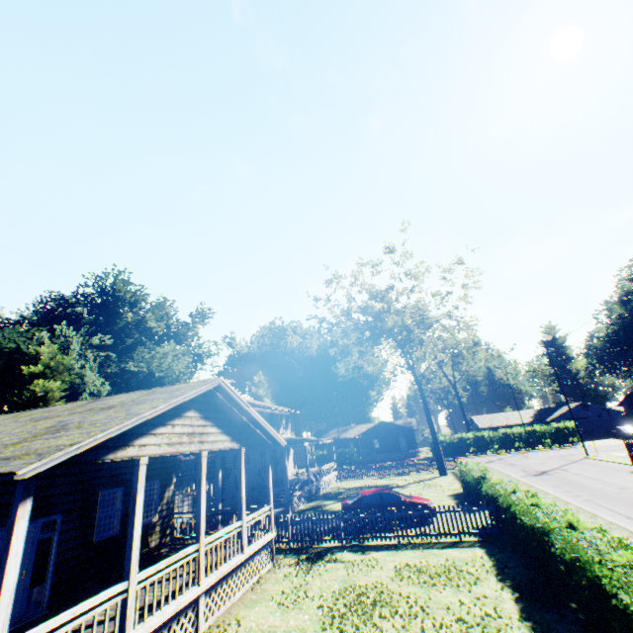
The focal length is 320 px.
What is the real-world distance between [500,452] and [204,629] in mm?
48088

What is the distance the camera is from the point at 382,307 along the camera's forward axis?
33.6 m

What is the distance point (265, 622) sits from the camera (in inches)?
339

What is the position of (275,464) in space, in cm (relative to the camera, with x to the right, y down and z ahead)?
(-416, 1498, 3206)

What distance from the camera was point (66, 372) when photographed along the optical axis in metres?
32.5

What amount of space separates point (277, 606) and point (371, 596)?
2795 millimetres

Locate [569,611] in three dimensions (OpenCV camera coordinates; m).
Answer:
(6.03, 7.05, 7.55)

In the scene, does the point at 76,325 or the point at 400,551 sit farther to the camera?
the point at 76,325

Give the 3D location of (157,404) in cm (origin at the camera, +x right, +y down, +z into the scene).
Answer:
(-396, 218, 790)

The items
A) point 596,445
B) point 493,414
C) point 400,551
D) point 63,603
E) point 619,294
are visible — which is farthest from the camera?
point 619,294

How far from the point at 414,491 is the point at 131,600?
2266 cm

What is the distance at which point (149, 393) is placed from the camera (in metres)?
10.3

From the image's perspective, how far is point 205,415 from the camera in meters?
10.4

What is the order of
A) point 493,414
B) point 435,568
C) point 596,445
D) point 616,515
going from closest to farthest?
point 435,568 → point 616,515 → point 596,445 → point 493,414

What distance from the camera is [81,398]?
32938mm

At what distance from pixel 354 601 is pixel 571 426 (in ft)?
167

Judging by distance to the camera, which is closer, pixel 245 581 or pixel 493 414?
pixel 245 581

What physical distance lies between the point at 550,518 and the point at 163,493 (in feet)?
48.7

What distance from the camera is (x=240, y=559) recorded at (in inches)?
413

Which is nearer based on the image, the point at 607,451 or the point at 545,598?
the point at 545,598

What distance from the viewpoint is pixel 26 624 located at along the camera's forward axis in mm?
7793

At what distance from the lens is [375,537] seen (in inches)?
547

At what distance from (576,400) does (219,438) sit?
83.2 metres
